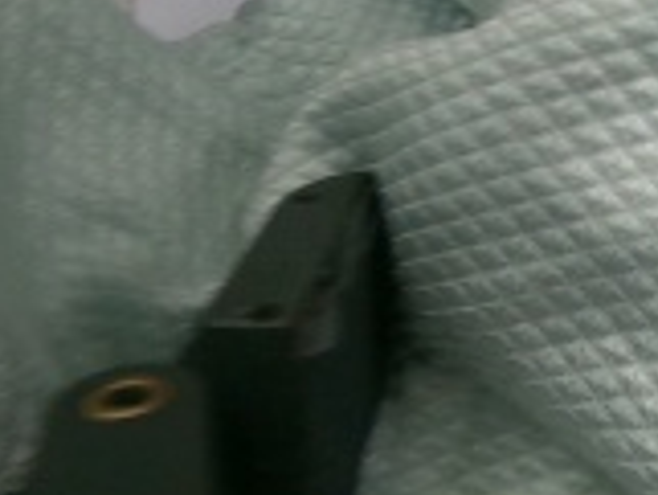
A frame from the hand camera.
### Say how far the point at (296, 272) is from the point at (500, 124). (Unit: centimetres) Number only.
2.3

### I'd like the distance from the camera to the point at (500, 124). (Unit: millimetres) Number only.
82

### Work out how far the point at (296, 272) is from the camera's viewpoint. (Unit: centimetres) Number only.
7.9

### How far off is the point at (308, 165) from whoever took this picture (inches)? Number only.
4.0

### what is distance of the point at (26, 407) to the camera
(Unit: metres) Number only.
0.095

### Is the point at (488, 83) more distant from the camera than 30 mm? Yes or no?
yes

